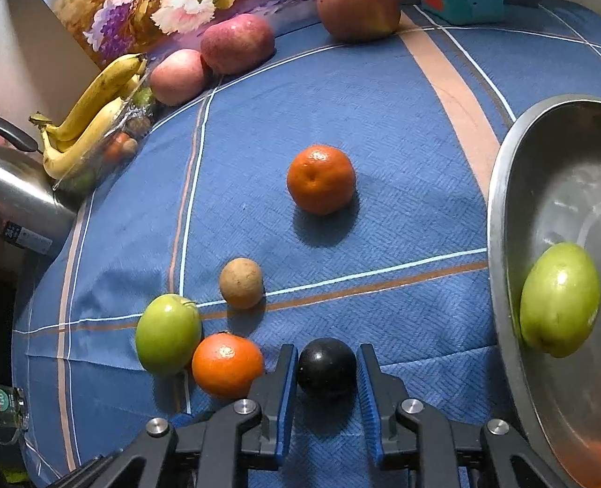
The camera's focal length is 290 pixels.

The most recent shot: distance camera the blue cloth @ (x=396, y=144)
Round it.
16 centimetres.
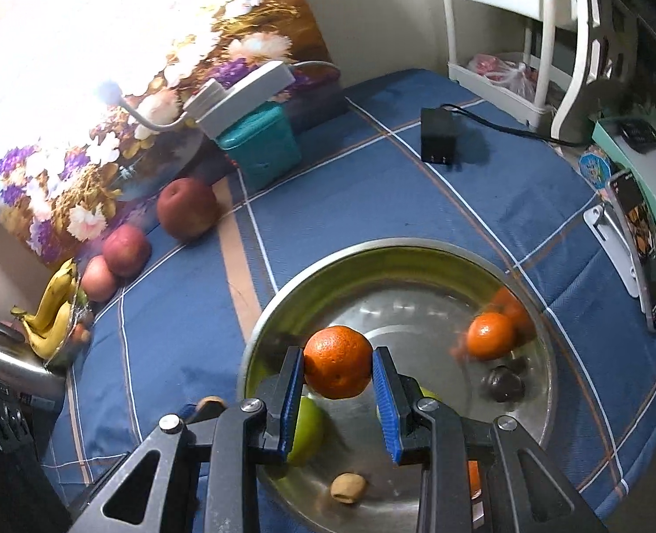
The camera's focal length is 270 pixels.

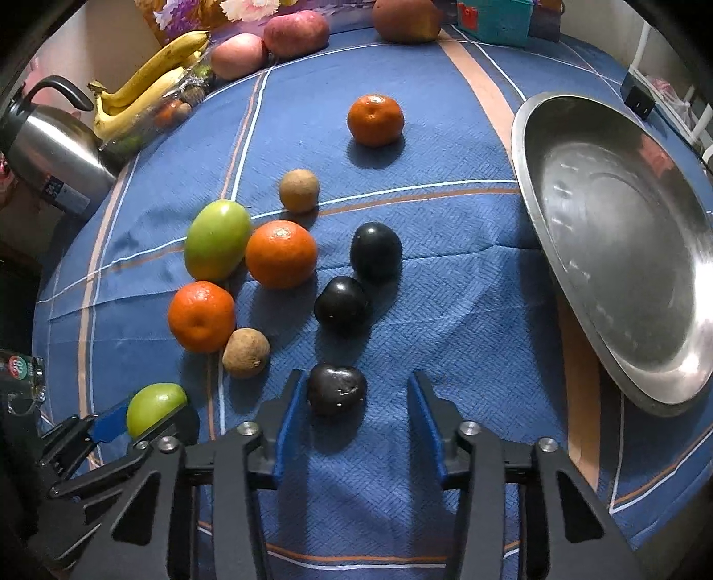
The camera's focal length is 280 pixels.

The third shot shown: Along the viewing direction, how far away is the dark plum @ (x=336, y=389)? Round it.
11 centimetres, roughly.
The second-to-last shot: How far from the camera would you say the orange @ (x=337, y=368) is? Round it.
The depth is 11 centimetres.
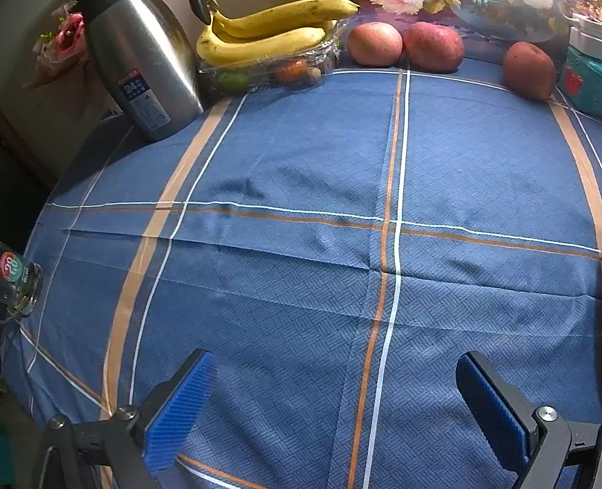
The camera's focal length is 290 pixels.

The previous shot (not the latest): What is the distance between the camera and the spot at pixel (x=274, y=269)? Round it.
Depth: 12 centimetres.
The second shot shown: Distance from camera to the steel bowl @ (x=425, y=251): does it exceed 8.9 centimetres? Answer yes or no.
Yes.
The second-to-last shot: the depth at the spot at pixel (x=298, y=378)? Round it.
Around 11 centimetres.
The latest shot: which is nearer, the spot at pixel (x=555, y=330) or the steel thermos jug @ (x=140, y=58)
The closer one is the spot at pixel (x=555, y=330).
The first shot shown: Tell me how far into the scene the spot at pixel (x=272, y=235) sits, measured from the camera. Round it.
Somewhere near 17 centimetres.
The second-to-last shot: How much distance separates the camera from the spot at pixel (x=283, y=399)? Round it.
Estimated at 10 centimetres.
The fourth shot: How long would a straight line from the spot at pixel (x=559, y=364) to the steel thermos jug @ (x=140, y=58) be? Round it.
Best guess: 50 centimetres.
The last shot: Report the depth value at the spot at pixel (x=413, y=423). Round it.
Approximately 14 centimetres.
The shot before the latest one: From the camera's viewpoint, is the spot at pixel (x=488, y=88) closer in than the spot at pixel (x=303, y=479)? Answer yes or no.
No.
